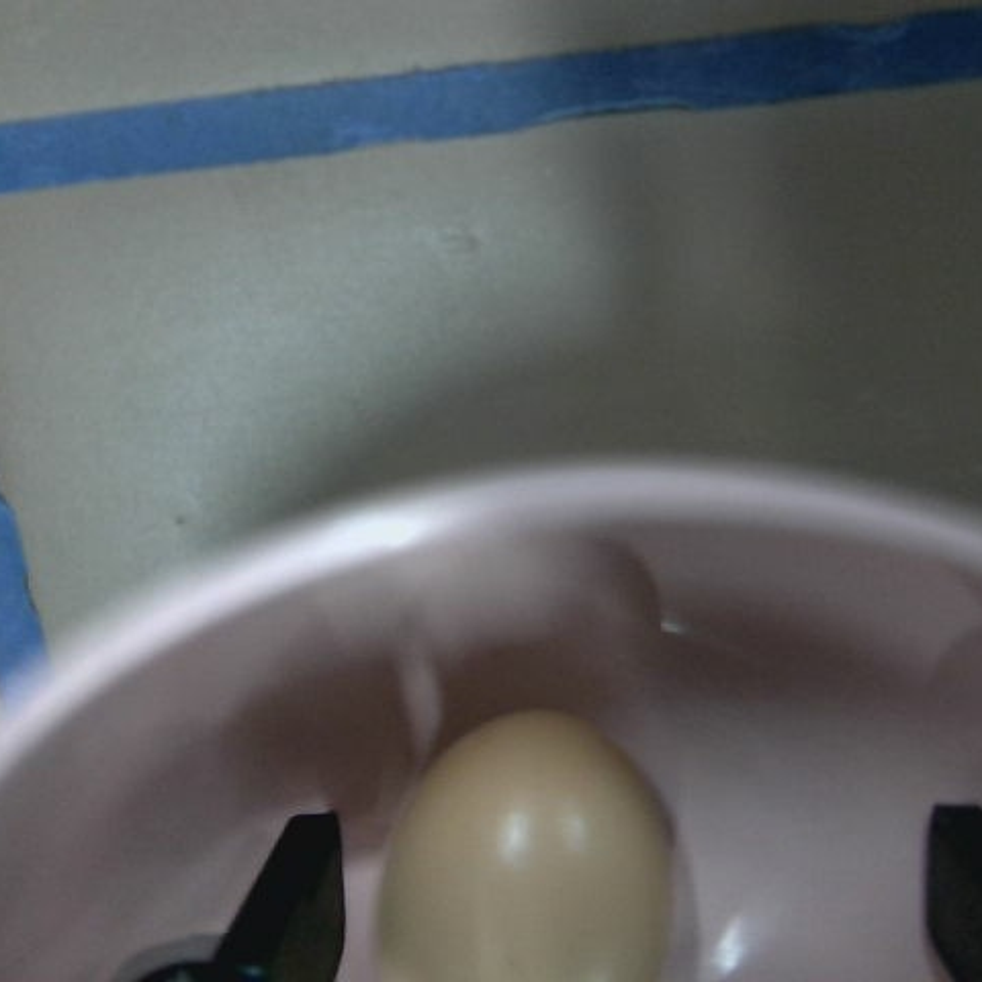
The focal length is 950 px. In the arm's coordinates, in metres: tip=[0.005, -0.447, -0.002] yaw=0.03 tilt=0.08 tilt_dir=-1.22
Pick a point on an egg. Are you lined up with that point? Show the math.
Egg: pixel (526, 847)
Where the gripper would land: (625, 834)
Gap right in the picture ~ -0.016 m
Gap up in the picture ~ 0.013 m
Picture right, in the arm's axes = (cos(yaw), sin(yaw)) = (cos(0.03), sin(0.03)) = (1.000, 0.030)
Picture up, in the arm's axes = (-sin(yaw), cos(yaw)) = (-0.030, 1.000)
Move = gap right * picture right + gap up * picture up = -0.016 * (1.000, 0.030) + 0.013 * (-0.030, 1.000) = (-0.016, 0.013) m
Target = tip + move = (0.005, -0.447) + (-0.016, 0.013) = (-0.011, -0.434) m
Length of the move = sqrt((-0.016)**2 + 0.013**2) = 0.021 m
Lined up (within 0.02 m)? 0.021 >= 0.02, so no
